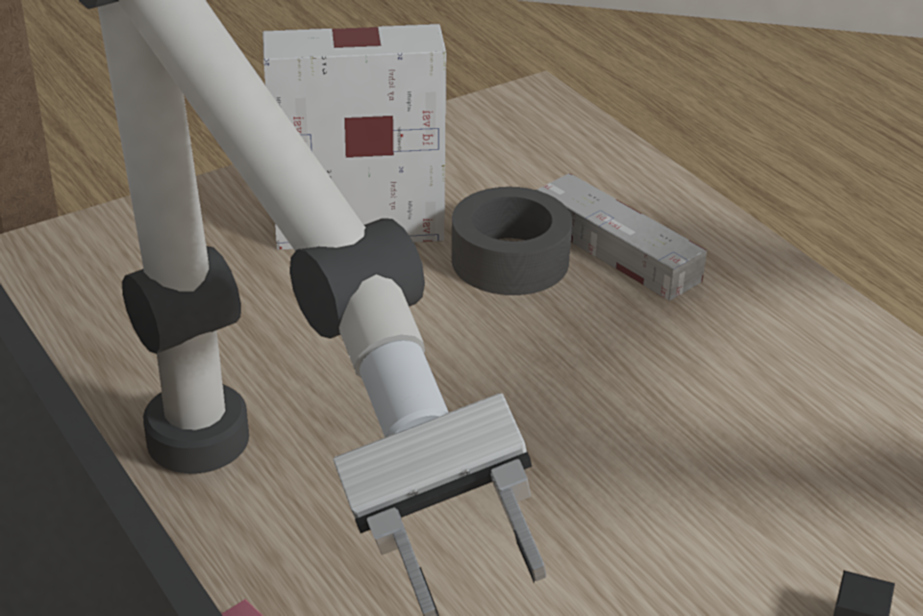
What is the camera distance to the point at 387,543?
35.91 inches

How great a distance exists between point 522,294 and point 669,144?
184.1cm

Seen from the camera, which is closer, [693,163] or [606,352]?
[606,352]

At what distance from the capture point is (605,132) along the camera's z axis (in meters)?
1.649

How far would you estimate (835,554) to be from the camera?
1.149 metres

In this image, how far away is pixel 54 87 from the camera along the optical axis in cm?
333.9

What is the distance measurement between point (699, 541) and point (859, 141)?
2212mm

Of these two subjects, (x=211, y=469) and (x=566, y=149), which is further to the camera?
(x=566, y=149)

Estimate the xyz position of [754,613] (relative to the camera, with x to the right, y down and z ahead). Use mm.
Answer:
(212, 221, 1101)

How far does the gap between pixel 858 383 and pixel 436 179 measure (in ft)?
1.406

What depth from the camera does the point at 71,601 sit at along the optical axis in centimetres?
109.7

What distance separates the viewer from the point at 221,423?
120.5 centimetres

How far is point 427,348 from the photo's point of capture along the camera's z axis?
1.342 m

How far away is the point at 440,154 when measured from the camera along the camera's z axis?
1418mm

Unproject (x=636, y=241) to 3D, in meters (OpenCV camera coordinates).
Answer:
(0.162, -0.062, 1.415)

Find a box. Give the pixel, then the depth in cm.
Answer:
(629, 239), 141.8 cm

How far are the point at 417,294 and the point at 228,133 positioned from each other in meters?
0.164

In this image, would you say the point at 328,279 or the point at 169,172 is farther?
the point at 169,172
